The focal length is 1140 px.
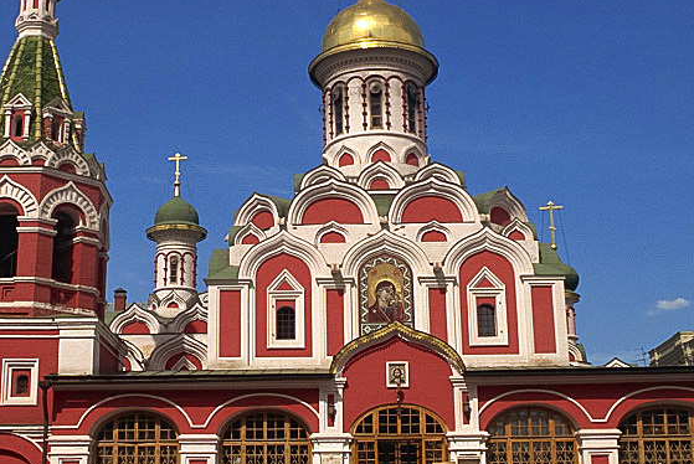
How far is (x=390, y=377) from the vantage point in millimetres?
25031

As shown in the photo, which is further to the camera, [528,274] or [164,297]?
[164,297]

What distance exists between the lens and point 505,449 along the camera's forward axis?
2495 centimetres

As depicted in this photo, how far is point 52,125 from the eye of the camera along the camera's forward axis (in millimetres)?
28985

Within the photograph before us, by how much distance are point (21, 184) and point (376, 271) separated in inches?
353

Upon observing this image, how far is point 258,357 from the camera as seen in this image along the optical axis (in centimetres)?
2652

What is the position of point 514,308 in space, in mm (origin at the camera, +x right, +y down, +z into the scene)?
(3896, 1779, 26858)

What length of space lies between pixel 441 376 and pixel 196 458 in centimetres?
562

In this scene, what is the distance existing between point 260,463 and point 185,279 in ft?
75.9

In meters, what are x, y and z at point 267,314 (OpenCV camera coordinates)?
(-1.88, 1.95, 26.94)

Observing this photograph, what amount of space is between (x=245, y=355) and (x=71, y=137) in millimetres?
7705

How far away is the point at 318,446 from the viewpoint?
24660 mm

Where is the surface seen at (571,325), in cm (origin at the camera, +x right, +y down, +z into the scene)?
(751, 314, 3873)

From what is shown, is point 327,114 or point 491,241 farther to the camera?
point 327,114

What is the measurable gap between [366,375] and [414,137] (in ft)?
31.3

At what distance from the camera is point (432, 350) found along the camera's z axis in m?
25.2

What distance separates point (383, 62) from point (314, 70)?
223cm

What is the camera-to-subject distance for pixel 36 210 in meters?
27.4

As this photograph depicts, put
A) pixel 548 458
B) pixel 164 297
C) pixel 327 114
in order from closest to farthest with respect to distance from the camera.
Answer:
pixel 548 458 → pixel 327 114 → pixel 164 297

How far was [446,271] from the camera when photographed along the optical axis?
27059mm

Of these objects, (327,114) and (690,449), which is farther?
(327,114)

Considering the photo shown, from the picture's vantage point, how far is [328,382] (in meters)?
24.9

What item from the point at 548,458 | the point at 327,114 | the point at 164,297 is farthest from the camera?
the point at 164,297
